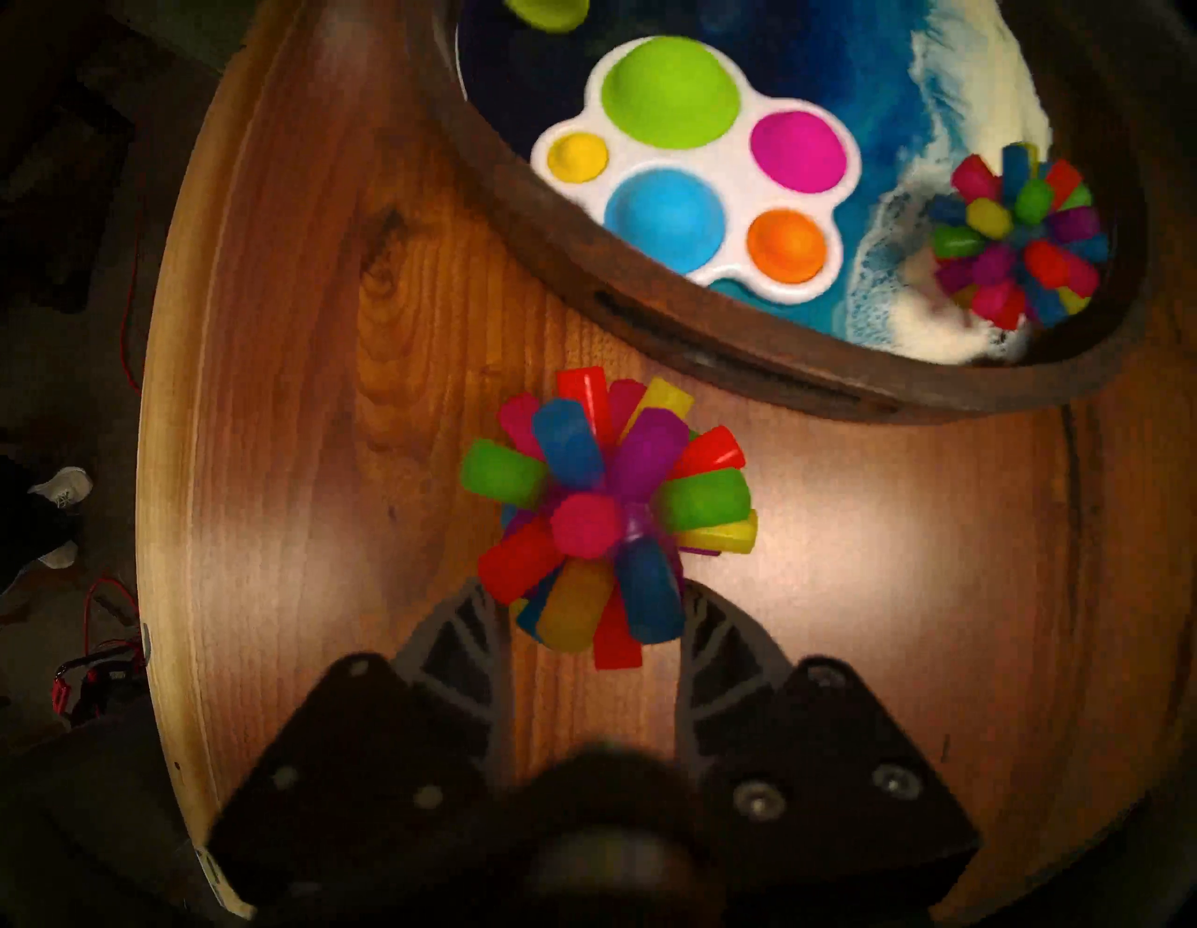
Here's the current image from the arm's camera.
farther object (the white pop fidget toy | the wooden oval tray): The white pop fidget toy.
